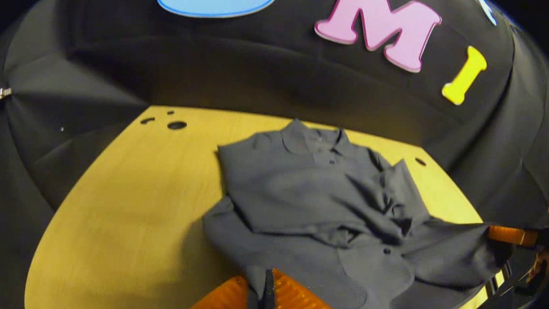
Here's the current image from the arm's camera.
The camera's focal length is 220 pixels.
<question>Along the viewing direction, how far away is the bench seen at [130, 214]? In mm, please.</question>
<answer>262</answer>
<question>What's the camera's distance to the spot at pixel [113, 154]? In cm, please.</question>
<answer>38.2</answer>
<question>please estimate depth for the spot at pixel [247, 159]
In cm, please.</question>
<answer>44.3</answer>
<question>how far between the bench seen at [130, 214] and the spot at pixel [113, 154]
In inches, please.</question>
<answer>8.5</answer>
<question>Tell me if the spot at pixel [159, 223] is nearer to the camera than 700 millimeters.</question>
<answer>Yes</answer>
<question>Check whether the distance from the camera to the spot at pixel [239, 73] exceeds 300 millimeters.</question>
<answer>Yes</answer>
